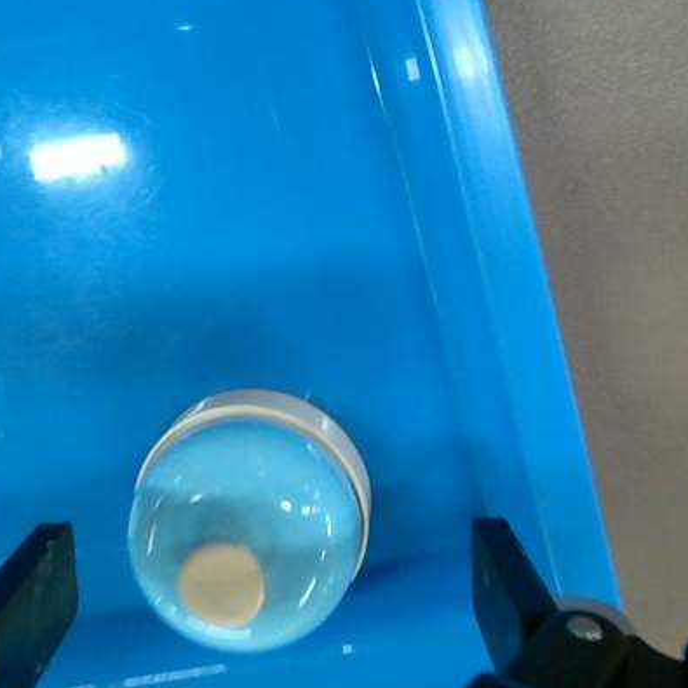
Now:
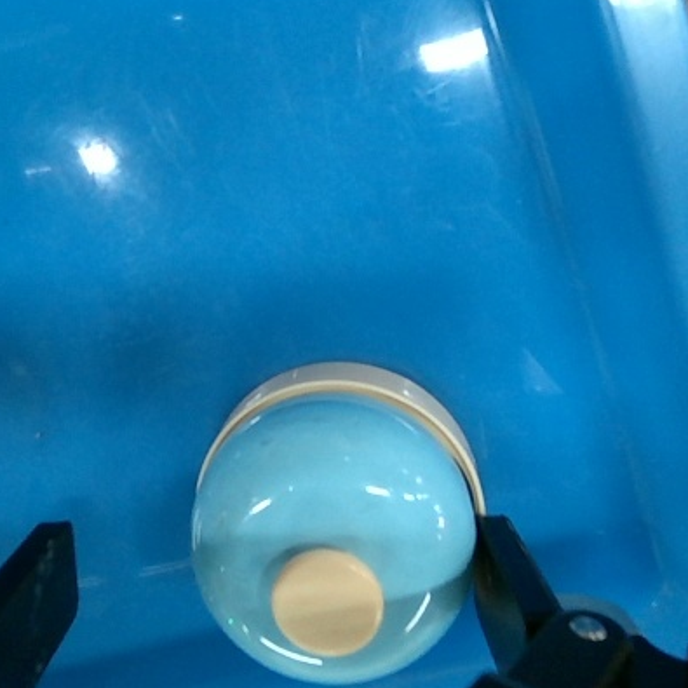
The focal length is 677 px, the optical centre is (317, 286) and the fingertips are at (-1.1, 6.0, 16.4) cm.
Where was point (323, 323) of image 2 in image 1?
[252, 348]
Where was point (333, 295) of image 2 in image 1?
[259, 324]
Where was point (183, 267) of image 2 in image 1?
[137, 286]
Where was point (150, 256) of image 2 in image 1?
[108, 271]
